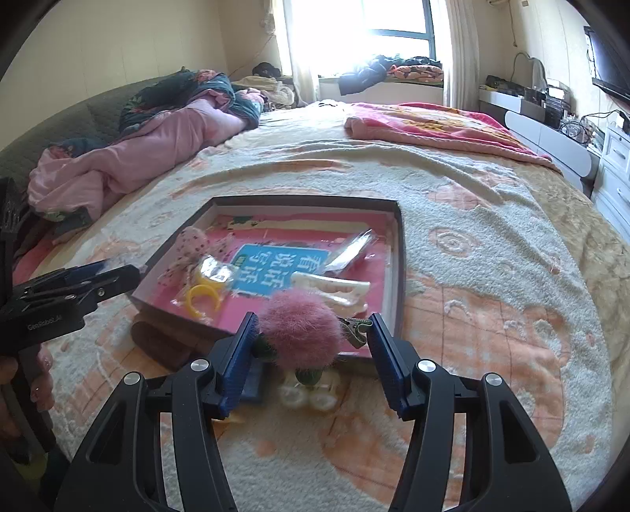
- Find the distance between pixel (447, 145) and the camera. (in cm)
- 56.3 cm
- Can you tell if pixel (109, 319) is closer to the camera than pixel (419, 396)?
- No
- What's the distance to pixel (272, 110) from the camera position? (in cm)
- 174.7 cm
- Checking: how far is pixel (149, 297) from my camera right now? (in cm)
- 26.2 cm
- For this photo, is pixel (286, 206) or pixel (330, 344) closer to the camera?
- Pixel (330, 344)
